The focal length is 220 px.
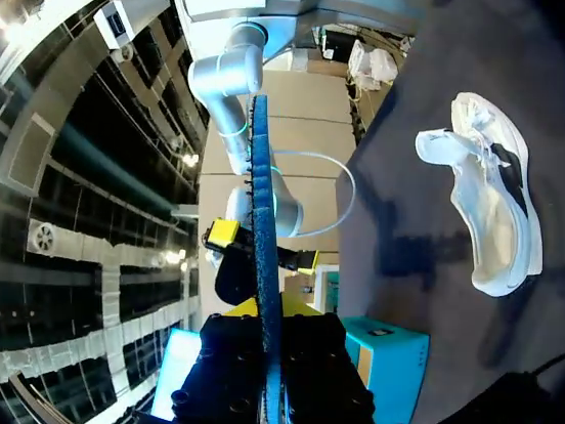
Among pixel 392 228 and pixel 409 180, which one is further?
pixel 392 228

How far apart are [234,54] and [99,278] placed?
17.701 feet

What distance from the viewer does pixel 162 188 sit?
590.8 cm

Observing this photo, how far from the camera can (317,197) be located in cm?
234.0

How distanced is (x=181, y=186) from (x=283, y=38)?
7.116m

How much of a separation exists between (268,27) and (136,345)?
6893mm

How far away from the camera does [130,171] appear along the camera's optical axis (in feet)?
13.700

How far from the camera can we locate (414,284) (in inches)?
16.22

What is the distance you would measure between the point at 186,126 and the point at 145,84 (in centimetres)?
240.9

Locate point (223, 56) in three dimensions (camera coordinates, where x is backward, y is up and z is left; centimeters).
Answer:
(-41.5, 37.8, 14.1)

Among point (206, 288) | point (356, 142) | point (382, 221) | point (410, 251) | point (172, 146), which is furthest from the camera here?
point (172, 146)

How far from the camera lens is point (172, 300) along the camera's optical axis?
607.6 centimetres

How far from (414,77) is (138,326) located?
656.1cm

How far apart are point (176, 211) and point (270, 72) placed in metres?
5.141

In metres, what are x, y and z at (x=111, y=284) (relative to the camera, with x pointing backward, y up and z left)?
(-3.714, -1.727, 4.031)

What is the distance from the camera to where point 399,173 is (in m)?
0.505

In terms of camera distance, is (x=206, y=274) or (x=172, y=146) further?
(x=172, y=146)

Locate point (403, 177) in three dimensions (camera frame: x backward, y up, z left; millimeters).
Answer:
(-486, 86, -310)

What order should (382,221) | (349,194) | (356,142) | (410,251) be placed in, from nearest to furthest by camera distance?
(410,251)
(382,221)
(349,194)
(356,142)

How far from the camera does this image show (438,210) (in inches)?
13.86

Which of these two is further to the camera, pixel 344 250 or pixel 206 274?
pixel 206 274

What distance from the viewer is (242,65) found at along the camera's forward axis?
414mm

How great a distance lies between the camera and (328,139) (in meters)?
2.481
